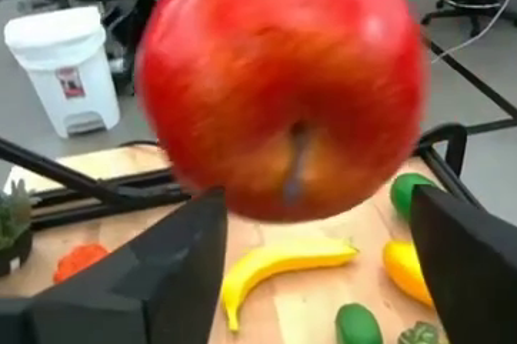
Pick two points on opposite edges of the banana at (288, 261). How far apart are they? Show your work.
Actual size ≈ 15.9 cm
Endpoints: (223, 303), (327, 238)
Size in the image = √((327 − 223)² + (303 − 238)²) = 123 px
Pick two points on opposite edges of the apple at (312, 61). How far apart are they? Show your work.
Actual size ≈ 7.3 cm
Endpoints: (159, 138), (410, 13)
Size in the image = √((410 − 159)² + (138 − 13)²) = 280 px
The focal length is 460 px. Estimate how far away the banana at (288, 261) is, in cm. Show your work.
Depth = focal length × actual size / size in the image = 460 × 15.9 / 123 = 59.5 cm
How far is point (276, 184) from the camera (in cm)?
11.8
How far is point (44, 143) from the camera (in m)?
2.365
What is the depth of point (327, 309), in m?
0.563
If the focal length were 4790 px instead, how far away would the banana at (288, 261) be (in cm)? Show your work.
Depth = focal length × actual size / size in the image = 4790 × 15.9 / 123 = 619.2 cm
